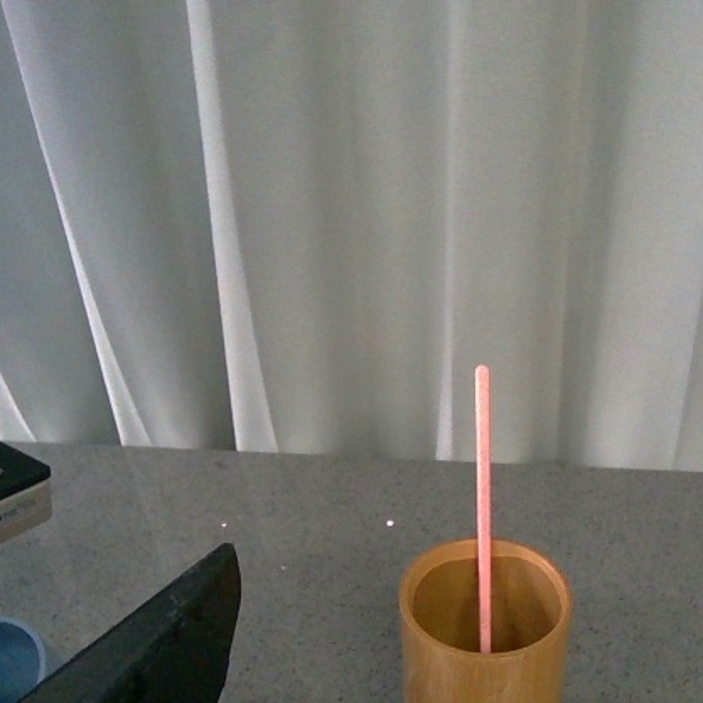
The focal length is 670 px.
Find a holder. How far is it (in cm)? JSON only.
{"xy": [486, 700], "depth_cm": 29.6}
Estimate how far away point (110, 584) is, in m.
0.511
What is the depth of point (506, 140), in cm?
49.3
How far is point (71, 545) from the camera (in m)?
0.550
